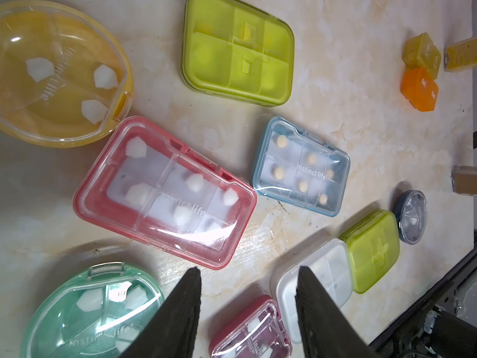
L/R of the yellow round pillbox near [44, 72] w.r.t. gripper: left
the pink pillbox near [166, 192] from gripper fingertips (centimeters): 8
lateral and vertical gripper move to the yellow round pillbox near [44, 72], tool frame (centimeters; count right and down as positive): (-12, -8)
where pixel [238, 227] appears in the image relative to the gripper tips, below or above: above
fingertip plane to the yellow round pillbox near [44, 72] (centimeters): 7
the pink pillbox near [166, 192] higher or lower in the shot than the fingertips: higher
